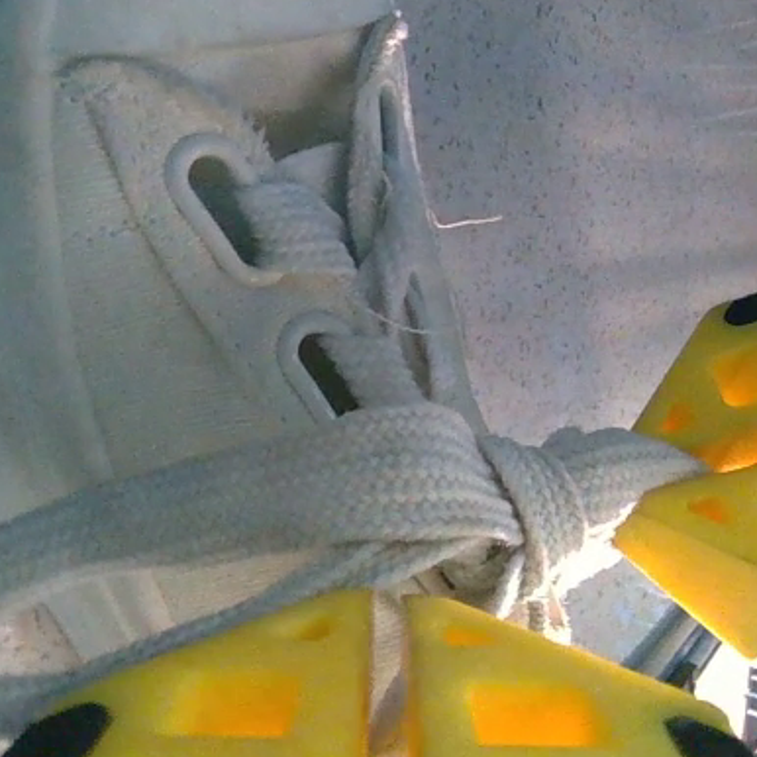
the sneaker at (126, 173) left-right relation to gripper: Left
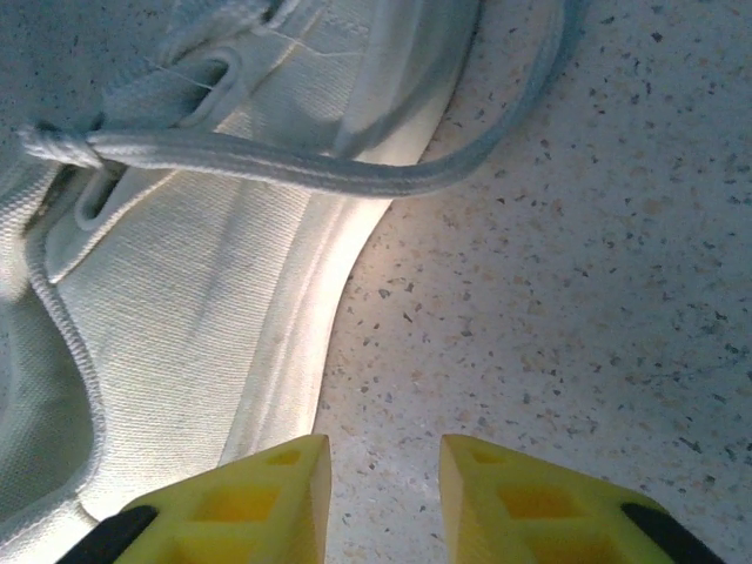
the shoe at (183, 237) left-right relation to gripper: Left
